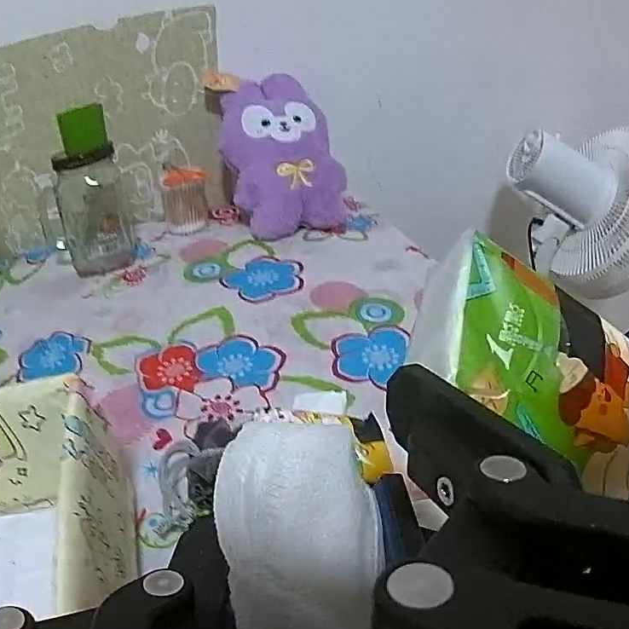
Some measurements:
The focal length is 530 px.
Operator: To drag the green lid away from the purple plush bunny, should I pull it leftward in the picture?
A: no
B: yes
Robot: B
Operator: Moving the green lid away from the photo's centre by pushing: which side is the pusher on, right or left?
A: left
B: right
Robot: B
